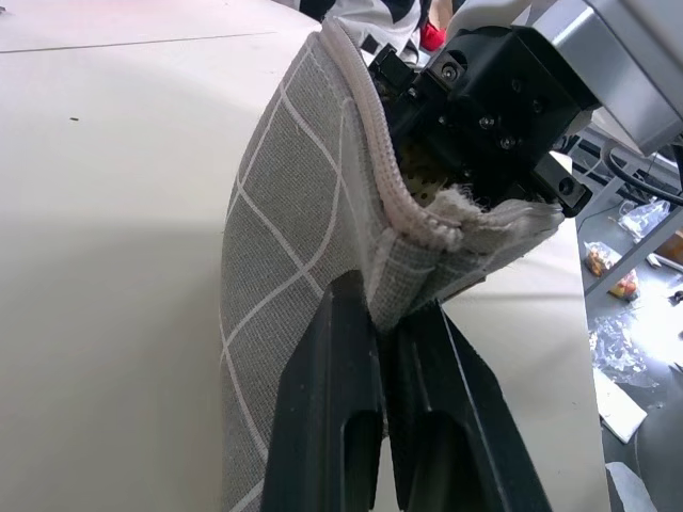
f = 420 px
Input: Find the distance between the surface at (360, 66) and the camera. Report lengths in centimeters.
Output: The surface at (360, 66) sits about 9.7 centimeters away.
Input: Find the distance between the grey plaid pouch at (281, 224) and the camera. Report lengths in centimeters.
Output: The grey plaid pouch at (281, 224) sits about 12.1 centimeters away.
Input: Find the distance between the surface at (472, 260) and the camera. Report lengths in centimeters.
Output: The surface at (472, 260) sits about 6.5 centimeters away.
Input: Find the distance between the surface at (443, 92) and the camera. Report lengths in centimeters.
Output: The surface at (443, 92) sits about 14.1 centimeters away.
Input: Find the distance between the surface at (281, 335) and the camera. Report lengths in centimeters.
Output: The surface at (281, 335) sits about 10.8 centimeters away.
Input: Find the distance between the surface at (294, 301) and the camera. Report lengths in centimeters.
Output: The surface at (294, 301) sits about 10.9 centimeters away.
